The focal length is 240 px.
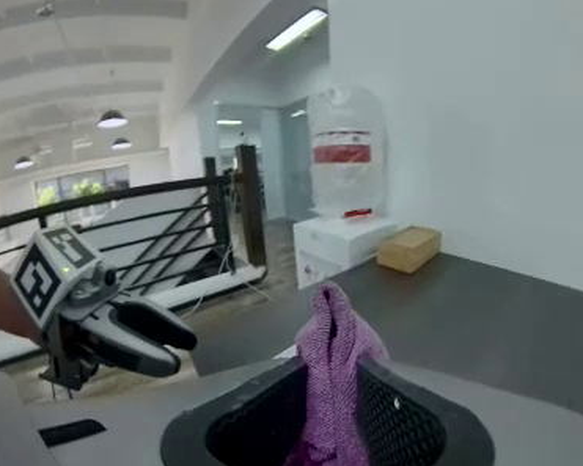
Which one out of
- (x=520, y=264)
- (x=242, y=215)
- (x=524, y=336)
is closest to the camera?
(x=524, y=336)

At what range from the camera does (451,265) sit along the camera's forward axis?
0.63 meters

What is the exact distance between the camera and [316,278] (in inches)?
33.77

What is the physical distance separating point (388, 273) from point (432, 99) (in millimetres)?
597

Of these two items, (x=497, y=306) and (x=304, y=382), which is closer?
(x=304, y=382)

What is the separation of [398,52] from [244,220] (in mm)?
1858

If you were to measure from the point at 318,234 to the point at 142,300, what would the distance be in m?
0.61

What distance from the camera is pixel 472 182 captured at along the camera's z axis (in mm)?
599

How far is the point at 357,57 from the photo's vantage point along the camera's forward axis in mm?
854

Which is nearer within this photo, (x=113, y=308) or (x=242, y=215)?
(x=113, y=308)

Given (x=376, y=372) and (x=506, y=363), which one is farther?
(x=506, y=363)

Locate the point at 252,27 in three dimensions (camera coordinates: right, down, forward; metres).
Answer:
(-0.348, -1.564, 1.510)

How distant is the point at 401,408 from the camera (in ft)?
0.21

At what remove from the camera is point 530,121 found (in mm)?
417

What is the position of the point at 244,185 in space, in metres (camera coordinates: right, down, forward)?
(-0.434, -0.430, 2.166)

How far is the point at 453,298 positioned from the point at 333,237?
394mm

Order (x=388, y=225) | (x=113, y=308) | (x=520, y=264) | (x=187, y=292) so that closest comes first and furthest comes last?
1. (x=113, y=308)
2. (x=520, y=264)
3. (x=388, y=225)
4. (x=187, y=292)

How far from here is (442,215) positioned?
0.70 meters

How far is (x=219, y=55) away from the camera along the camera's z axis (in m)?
2.00

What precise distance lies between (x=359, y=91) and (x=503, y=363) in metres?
0.81

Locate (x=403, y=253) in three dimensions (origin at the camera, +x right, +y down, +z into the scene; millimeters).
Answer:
(307, 56, 608)

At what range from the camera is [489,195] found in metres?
0.56

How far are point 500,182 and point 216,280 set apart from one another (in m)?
2.20
